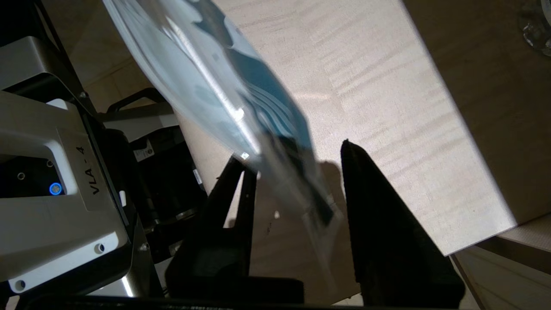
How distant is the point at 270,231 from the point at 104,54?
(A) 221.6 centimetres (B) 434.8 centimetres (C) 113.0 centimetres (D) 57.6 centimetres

(C)

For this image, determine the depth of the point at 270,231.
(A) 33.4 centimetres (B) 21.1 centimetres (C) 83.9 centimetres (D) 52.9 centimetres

(B)

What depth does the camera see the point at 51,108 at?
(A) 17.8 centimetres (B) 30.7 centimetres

(B)

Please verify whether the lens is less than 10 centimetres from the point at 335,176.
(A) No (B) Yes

(A)

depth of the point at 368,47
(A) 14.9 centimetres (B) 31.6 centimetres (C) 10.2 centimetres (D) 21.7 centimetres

(D)

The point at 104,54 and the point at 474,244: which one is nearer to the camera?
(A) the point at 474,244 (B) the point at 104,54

(A)

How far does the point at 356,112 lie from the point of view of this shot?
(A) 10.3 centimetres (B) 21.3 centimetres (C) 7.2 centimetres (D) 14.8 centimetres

(B)

